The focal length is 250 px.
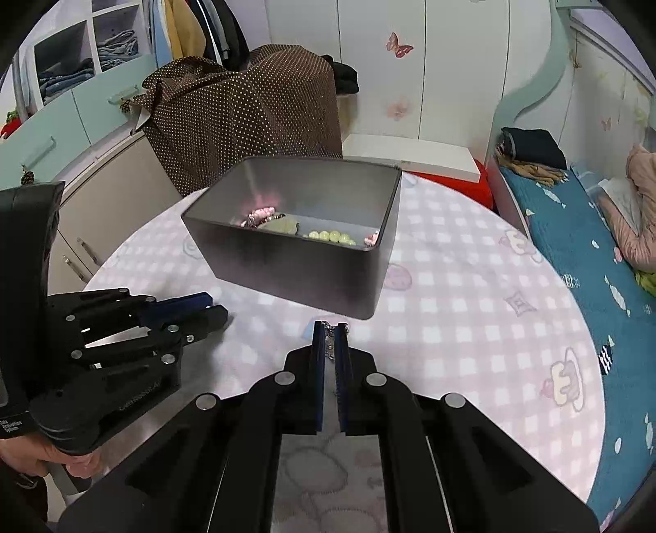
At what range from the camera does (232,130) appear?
21.78 inches

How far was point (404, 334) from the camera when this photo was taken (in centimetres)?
16.1

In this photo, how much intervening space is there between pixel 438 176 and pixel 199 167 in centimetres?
90.3

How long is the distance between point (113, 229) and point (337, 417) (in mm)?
839

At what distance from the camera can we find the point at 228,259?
17.5 cm

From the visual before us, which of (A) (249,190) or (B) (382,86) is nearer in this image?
(A) (249,190)

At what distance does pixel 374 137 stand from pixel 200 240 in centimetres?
119.7

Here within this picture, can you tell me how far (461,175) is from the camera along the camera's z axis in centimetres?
90.0

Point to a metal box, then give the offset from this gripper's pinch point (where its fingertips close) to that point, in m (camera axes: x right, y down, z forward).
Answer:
(295, 267), offset (-0.020, -0.036, 0.021)

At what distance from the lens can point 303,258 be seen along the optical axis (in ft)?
0.462

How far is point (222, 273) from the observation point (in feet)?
0.647

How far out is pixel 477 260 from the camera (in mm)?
193

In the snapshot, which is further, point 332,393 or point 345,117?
point 345,117

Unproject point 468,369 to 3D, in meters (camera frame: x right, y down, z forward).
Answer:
(0.091, 0.066, 0.137)

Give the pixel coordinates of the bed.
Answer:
(582, 230)

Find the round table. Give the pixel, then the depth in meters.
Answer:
(472, 287), 0.177 meters

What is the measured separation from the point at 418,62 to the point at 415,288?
119.4cm

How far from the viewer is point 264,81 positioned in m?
0.499

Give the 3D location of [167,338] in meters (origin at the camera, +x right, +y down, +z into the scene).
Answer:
(-0.085, 0.038, 0.111)

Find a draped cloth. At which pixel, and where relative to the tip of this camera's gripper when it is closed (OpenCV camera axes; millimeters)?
(246, 111), offset (-197, -411, 374)

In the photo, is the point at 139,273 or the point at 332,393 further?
the point at 139,273
